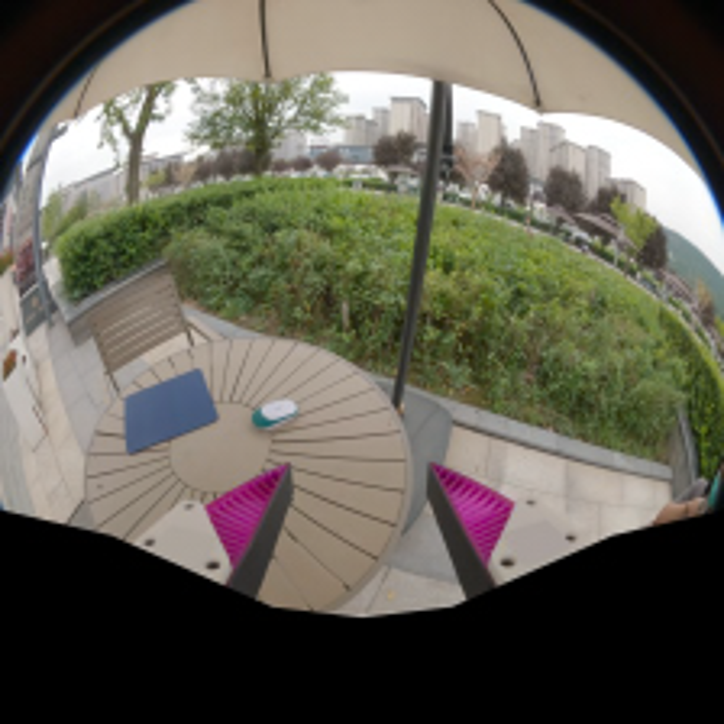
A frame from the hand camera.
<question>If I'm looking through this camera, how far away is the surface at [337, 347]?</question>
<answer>1.987 m</answer>
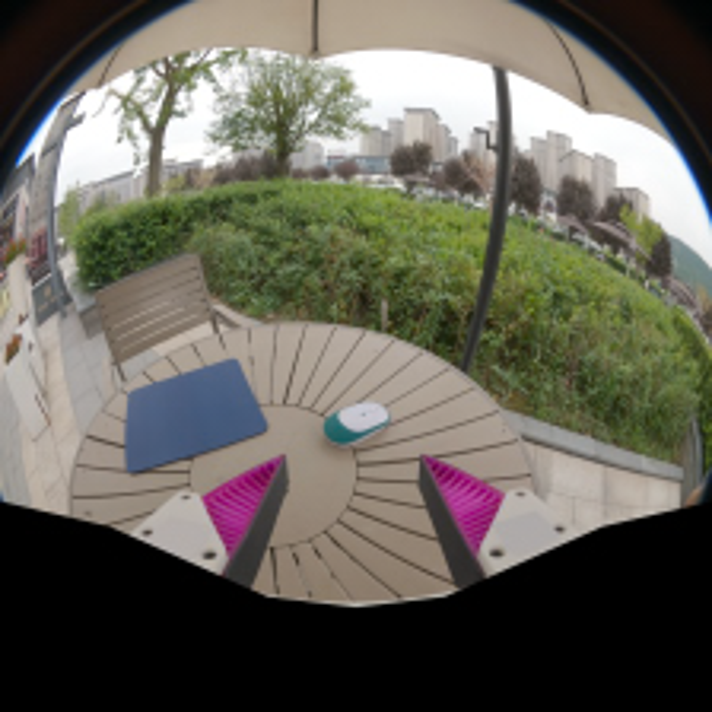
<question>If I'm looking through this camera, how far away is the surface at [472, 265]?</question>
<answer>1.449 m</answer>
